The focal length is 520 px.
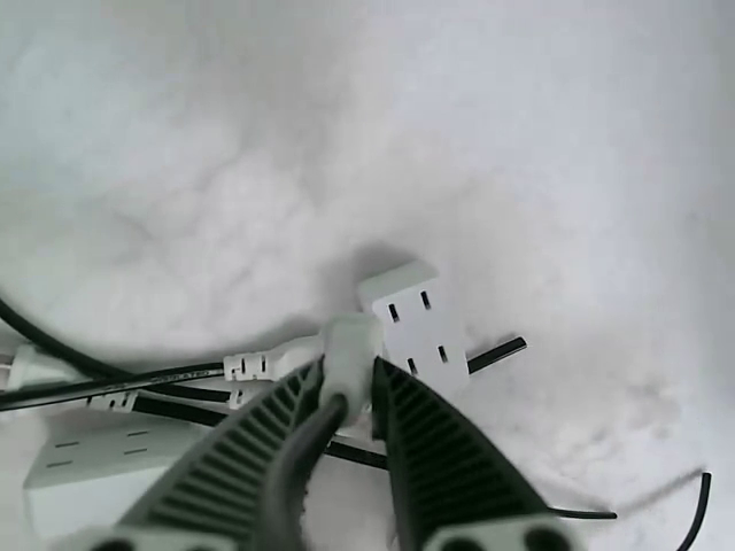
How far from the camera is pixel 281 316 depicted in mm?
193

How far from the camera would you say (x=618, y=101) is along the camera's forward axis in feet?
0.673

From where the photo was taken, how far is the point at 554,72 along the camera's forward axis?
0.197 metres

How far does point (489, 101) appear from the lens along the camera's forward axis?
193mm

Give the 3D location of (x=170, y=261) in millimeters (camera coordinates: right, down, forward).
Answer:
(-68, -5, 180)

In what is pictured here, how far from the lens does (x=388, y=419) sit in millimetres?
111

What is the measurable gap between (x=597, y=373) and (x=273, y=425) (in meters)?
0.177

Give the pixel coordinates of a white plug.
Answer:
(350, 338)

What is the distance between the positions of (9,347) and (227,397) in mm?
74

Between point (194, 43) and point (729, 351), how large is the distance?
26.5 centimetres

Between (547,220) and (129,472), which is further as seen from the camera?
(547,220)

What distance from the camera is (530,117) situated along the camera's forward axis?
0.198 metres

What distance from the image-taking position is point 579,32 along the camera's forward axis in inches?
7.69

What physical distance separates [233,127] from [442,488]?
0.444ft

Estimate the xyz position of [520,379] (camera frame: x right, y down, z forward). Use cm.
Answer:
(6.6, 4.4, 22.3)

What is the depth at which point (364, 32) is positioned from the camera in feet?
0.585

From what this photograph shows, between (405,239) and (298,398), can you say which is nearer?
(298,398)

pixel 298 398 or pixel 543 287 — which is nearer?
pixel 298 398
